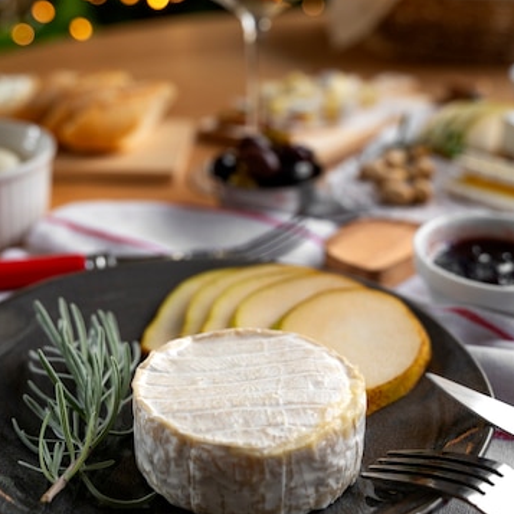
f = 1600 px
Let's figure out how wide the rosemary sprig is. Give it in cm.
I'd say 4.0 cm.
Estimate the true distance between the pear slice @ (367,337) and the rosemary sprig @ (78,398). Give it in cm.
I'd say 12.1 cm.
